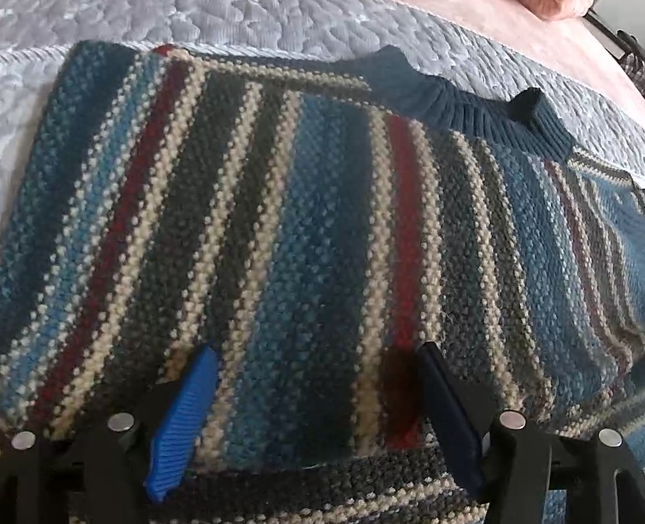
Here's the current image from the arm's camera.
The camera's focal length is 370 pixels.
How far from the camera would you say the spot at (435,240) is? Tell me briefly. Estimated at 14.2 cm.
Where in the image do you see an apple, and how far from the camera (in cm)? The camera can't see the apple from here.
Check whether the camera can see a striped knit sweater. Reply YES or NO. YES.
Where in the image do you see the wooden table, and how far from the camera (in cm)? I can't tell, because I don't see any wooden table.
